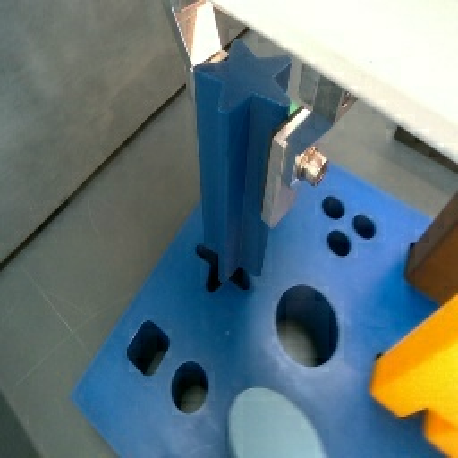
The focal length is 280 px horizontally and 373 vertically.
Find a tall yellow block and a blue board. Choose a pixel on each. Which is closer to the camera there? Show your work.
Tall yellow block: pixel (421, 373), depth ≈ 13.1 cm
Blue board: pixel (229, 333), depth ≈ 18.4 cm
Compare the depths: 13.1 < 18.4
Answer: tall yellow block
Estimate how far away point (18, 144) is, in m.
0.264
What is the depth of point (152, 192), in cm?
30.1
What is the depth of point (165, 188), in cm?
30.3
